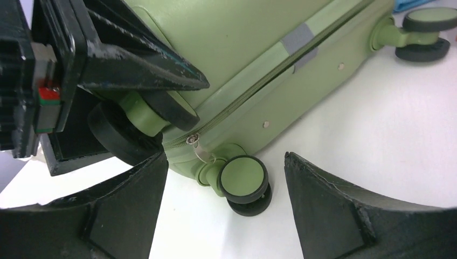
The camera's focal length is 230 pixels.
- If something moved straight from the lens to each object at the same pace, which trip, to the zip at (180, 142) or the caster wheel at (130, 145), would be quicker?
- the caster wheel
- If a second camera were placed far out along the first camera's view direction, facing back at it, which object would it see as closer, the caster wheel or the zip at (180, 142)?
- the zip
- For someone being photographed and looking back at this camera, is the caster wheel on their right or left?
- right
